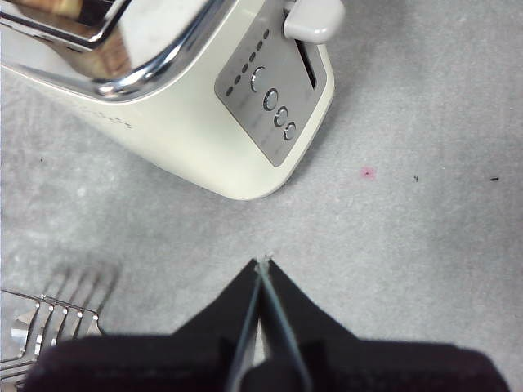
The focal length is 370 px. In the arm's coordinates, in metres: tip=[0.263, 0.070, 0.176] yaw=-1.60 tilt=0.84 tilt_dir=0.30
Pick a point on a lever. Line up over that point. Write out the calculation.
Lever: pixel (312, 18)
Going straight down, the gripper lands at: (340, 312)
Gap right in the image ≈ 0.018 m, ignoring height (the point only appears left of the landing spot because of the viewpoint)
Gap up in the image ≈ 0.137 m
Image right, in the arm's axes = (cos(yaw), sin(yaw)) = (cos(-1.60), sin(-1.60)) = (-0.029, -1.000)
Image up, in the arm's axes = (-sin(yaw), cos(yaw)) = (1.000, -0.029)
Move = gap right * image right + gap up * image up = 0.018 * (-0.029, -1.000) + 0.137 * (1.000, -0.029) = (0.136, -0.022) m
New position = tip + move = (0.263, 0.070) + (0.136, -0.022) = (0.399, 0.048) m
Length of the move = sqrt(0.136^2 + (-0.022)^2) = 0.138 m
Lined up already (within 0.02 m)? 0.138 >= 0.02, so no
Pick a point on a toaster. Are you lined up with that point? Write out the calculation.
Toaster: pixel (164, 122)
Going straight down, the gripper lands at: (340, 312)
Gap right in the image ≈ -0.061 m
Gap up in the image ≈ 0.082 m
Image right, in the arm's axes = (cos(yaw), sin(yaw)) = (cos(-1.60), sin(-1.60)) = (-0.029, -1.000)
Image up, in the arm's axes = (-sin(yaw), cos(yaw)) = (1.000, -0.029)
Move = gap right * image right + gap up * image up = -0.061 * (-0.029, -1.000) + 0.082 * (1.000, -0.029) = (0.084, 0.059) m
New position = tip + move = (0.263, 0.070) + (0.084, 0.059) = (0.347, 0.129) m
Length of the move = sqrt(0.084^2 + 0.059^2) = 0.103 m
Lined up (within 0.02 m)? 0.103 >= 0.02, so no
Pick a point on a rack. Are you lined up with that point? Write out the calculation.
Rack: pixel (41, 327)
Going straight down, the gripper lands at: (340, 312)
Gap right in the image ≈ -0.297 m
Gap up in the image ≈ -0.006 m
Image right, in the arm's axes = (cos(yaw), sin(yaw)) = (cos(-1.60), sin(-1.60)) = (-0.029, -1.000)
Image up, in the arm's axes = (-sin(yaw), cos(yaw)) = (1.000, -0.029)
Move = gap right * image right + gap up * image up = -0.297 * (-0.029, -1.000) + (-0.006) * (1.000, -0.029) = (0.003, 0.297) m
New position = tip + move = (0.263, 0.070) + (0.003, 0.297) = (0.266, 0.367) m
Length of the move = sqrt(0.003^2 + 0.297^2) = 0.297 m
Lined up (within 0.02 m)? 0.297 >= 0.02, so no
